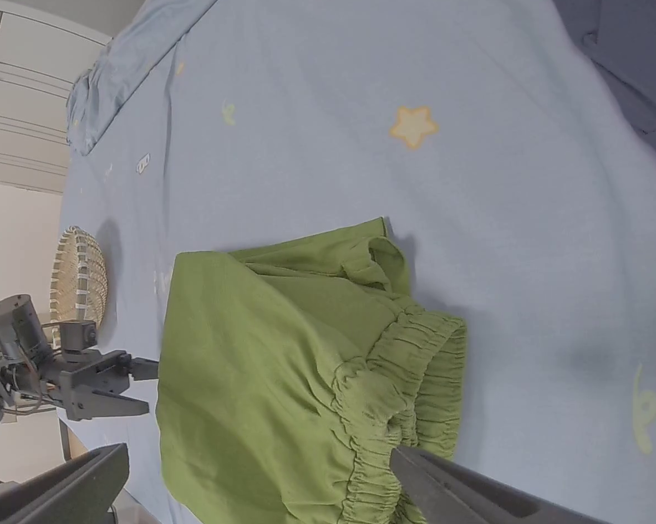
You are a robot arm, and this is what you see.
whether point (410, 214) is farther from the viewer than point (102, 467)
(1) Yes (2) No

1

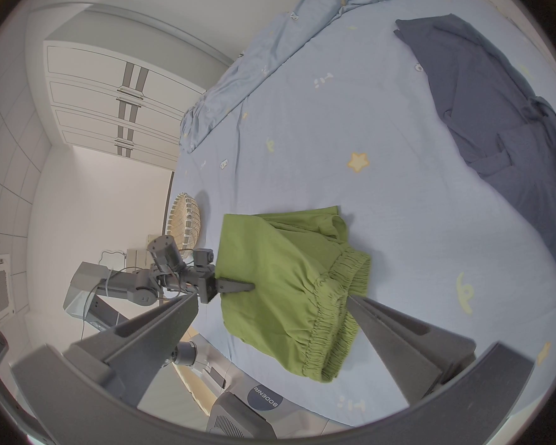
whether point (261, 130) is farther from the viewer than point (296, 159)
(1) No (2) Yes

2

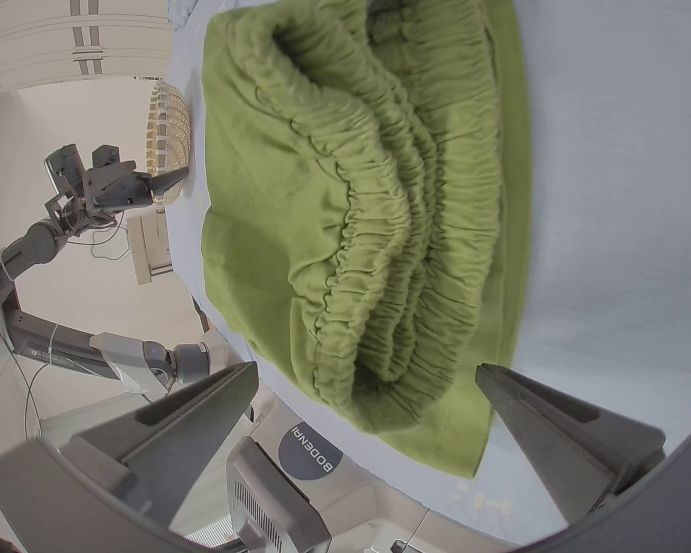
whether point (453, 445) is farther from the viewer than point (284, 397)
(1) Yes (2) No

2

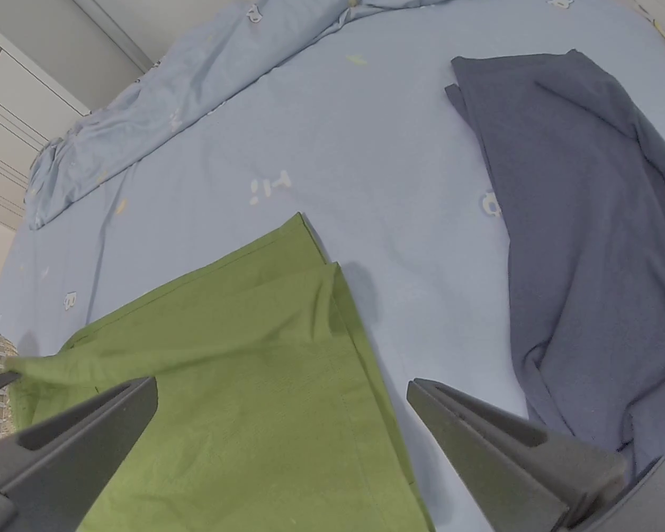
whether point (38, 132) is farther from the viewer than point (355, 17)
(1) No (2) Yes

2

